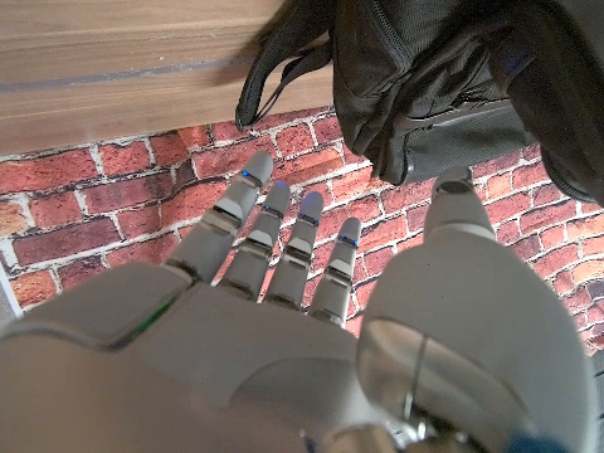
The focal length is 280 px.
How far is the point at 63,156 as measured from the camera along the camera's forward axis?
0.60m

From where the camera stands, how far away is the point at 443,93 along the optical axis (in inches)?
8.86

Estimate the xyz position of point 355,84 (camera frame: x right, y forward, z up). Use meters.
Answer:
(0.050, 0.258, 0.119)

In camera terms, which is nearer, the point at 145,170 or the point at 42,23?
the point at 42,23

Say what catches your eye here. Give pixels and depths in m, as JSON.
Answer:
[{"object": "loose strap", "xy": [273, 63], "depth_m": 0.365}]

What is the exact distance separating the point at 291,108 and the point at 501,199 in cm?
67.4

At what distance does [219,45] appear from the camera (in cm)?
35.3

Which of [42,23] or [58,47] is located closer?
[42,23]

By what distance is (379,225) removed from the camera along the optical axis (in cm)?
73.7

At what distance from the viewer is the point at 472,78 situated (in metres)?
0.21

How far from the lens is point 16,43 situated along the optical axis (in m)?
0.29

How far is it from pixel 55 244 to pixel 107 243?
8.8 centimetres

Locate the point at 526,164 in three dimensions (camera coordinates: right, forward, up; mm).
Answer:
(686, 820, 175)

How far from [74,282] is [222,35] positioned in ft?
1.91

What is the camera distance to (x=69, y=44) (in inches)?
11.92

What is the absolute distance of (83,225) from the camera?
61.9 cm

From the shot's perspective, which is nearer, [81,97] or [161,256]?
[81,97]

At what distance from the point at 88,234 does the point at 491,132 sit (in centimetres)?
75.8
